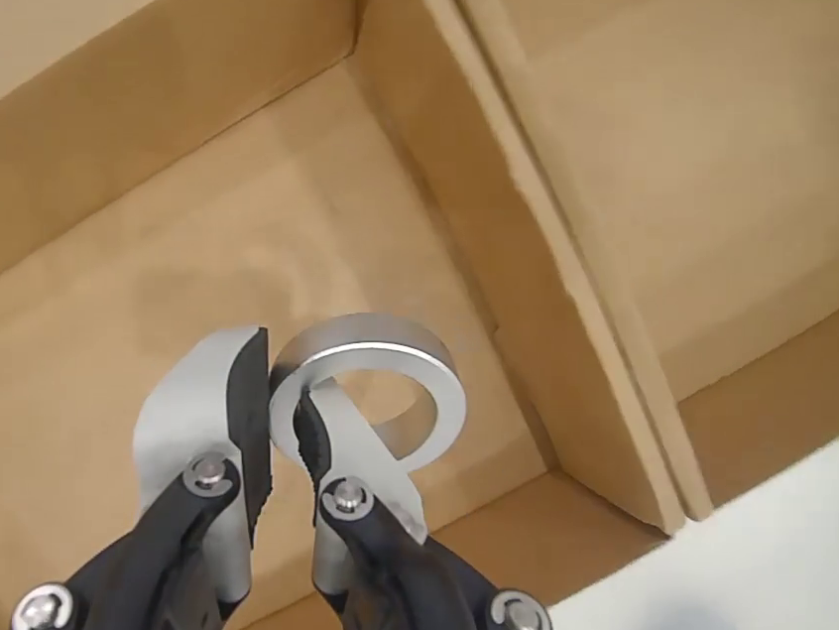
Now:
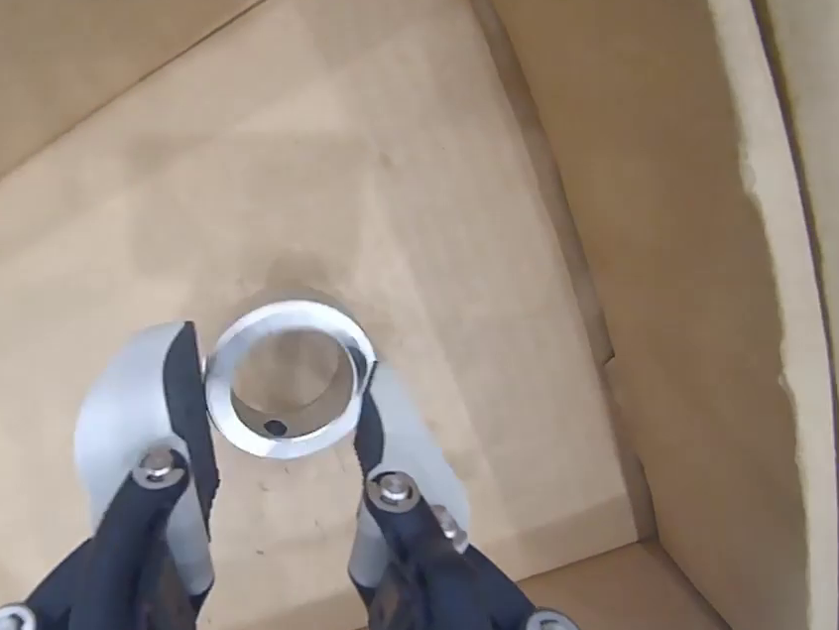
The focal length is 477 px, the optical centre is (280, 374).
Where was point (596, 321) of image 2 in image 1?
[482, 306]
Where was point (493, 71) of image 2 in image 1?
[393, 153]
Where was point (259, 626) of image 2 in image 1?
[261, 586]
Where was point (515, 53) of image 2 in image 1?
[404, 141]
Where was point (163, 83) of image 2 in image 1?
[182, 166]
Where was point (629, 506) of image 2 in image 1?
[533, 442]
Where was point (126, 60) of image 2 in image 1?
[161, 151]
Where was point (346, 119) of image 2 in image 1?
[303, 185]
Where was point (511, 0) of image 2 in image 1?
[396, 111]
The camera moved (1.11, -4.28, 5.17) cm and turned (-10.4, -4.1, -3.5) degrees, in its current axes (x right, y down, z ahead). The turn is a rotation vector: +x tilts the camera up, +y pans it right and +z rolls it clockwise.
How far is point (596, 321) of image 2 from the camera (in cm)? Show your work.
In image 1: (482, 306)
Lens distortion: small
Without the rotation = (482, 306) rotated by (10.4, 4.1, 3.5) degrees = (540, 225)
Disparity in y = 225 − 321 = -96 px
Pixels from centre = 225 − 374 = -149 px
Depth = (focal length × move down − pixels from centre × move ahead) / disparity = (477 × (-4.28) − (-149) × 5.17) / (-96) = (-2041.56 − (-770.33)) / (-96) = -1271.23 / (-96) = 13.2 cm
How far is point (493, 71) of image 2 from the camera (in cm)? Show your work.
In image 1: (393, 153)
Lens distortion: too large to triangulate
Depth ≈ 11.8 cm
